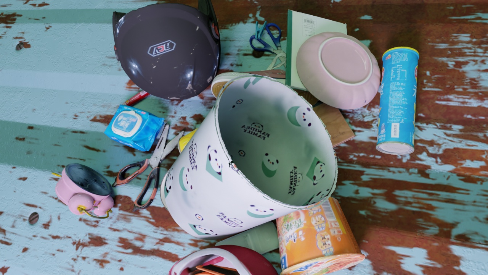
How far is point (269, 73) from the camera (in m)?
0.74
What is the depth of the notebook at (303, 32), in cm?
77.5
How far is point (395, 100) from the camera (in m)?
0.67
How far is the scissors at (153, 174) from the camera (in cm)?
84.1
